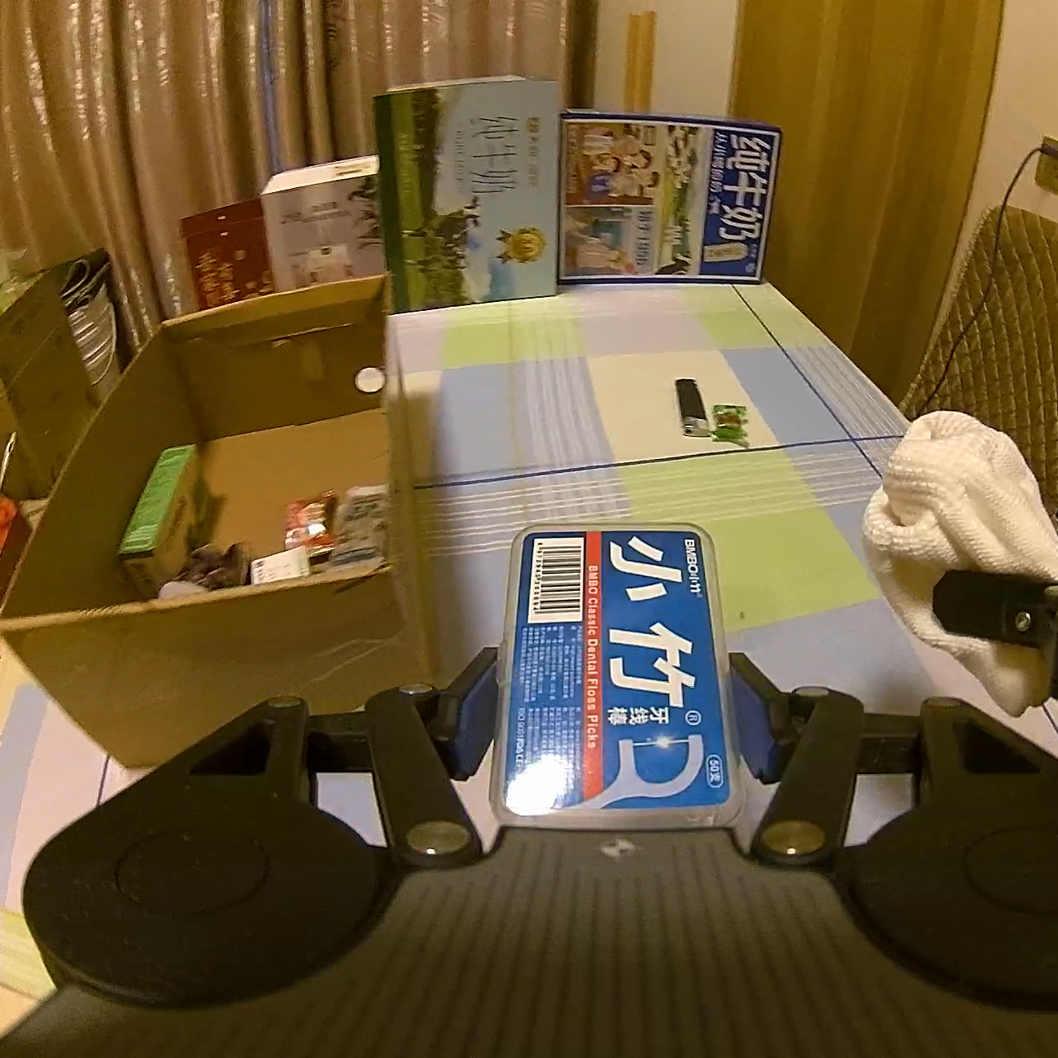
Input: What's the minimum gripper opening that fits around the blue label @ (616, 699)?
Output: 4.7 cm.
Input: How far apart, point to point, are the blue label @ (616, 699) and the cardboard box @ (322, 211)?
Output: 65.8 cm.
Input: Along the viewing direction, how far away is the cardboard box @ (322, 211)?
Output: 55.7 cm.
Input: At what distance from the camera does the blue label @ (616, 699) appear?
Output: 13.0 cm.
